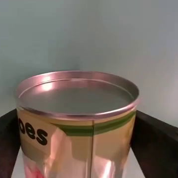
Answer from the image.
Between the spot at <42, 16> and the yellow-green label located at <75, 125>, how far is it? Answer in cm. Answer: 8.5 centimeters
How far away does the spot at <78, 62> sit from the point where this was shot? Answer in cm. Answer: 13.2 centimeters
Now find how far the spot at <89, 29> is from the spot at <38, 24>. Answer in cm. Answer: 4.0 centimeters
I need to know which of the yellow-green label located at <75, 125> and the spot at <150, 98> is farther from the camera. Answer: The spot at <150, 98>
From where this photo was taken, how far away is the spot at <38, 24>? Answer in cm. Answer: 11.1 centimeters
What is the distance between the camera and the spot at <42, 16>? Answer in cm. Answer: 11.1 centimeters
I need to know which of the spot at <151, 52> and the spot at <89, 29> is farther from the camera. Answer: The spot at <151, 52>
